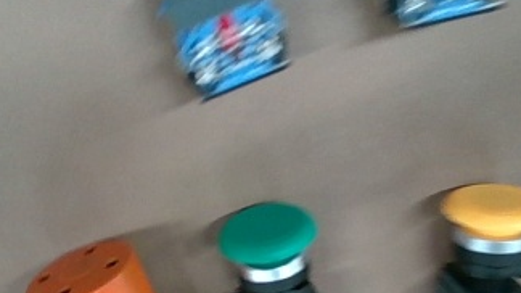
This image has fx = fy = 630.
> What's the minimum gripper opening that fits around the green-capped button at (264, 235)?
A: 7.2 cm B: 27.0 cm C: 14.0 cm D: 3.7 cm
D
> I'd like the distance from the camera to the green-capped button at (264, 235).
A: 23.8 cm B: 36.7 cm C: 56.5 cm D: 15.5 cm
A
